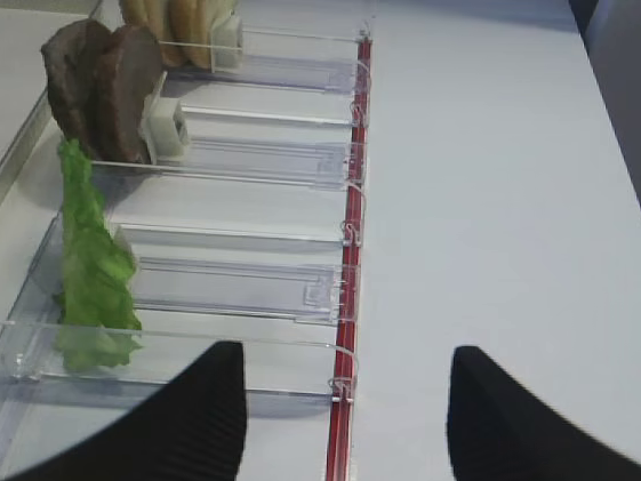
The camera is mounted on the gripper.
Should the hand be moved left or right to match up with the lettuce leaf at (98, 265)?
left

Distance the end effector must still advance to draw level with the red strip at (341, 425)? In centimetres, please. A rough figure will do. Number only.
13

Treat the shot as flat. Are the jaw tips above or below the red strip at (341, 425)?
above

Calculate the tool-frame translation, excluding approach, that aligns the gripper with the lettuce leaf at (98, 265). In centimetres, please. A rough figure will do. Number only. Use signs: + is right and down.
[-11, 3]

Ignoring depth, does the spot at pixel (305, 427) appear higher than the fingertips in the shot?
no

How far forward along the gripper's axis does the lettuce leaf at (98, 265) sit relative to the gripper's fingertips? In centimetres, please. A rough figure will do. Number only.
13

